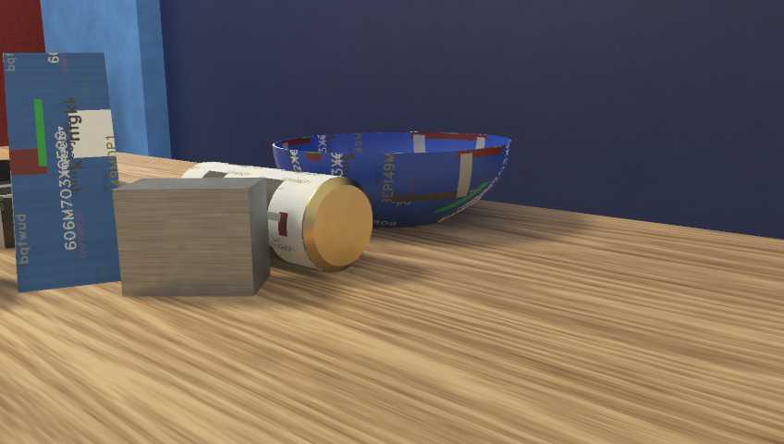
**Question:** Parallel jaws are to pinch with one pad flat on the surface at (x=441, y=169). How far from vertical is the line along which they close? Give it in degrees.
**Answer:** About 76°.

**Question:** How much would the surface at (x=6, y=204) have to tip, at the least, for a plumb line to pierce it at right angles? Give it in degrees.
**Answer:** About 89°.

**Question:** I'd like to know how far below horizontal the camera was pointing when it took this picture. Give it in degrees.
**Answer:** About 11°.

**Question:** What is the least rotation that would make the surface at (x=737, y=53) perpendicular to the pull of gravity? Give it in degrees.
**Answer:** About 90°.

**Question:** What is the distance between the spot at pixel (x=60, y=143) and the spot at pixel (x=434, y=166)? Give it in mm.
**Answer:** About 222 mm.

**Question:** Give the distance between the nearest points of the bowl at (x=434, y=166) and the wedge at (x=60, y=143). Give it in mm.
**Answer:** About 110 mm.

